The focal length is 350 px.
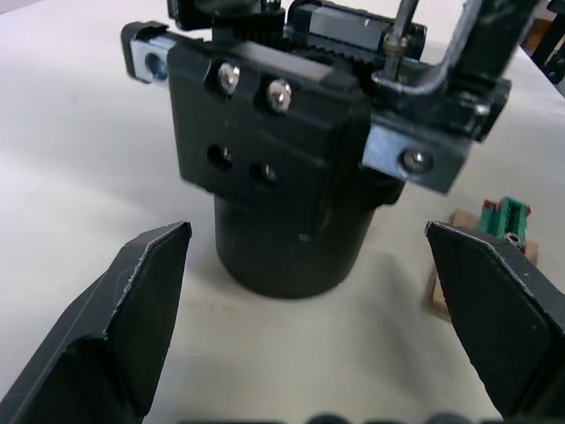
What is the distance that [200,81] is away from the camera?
6.2cm

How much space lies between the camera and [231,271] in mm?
106

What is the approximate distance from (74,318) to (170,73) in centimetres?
4.6

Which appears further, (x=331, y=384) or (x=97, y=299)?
(x=331, y=384)

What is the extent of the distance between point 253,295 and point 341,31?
0.246ft

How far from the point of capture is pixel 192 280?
10.7 cm

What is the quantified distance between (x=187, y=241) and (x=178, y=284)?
0.50 inches

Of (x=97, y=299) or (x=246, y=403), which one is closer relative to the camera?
(x=97, y=299)

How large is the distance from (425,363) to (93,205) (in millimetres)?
115

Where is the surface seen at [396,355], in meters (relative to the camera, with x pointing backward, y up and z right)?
(-0.098, -0.040, 0.032)

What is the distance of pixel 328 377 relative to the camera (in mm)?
90

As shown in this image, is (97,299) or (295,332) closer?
(97,299)

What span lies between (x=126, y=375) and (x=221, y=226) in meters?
0.045

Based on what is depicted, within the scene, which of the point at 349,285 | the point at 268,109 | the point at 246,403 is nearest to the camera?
the point at 268,109

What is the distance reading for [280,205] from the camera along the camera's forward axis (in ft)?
0.221

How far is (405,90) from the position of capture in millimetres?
61

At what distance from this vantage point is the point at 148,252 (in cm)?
7.1

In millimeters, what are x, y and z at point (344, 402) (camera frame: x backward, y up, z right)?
(-86, -47, 15)

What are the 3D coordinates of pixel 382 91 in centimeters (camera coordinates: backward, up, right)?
(-6.3, 2.2, 1.8)

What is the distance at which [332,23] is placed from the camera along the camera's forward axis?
0.274ft

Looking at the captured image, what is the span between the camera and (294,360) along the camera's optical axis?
93 mm

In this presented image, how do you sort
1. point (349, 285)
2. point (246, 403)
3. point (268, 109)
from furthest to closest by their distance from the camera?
1. point (349, 285)
2. point (246, 403)
3. point (268, 109)

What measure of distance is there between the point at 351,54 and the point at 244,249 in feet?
0.180
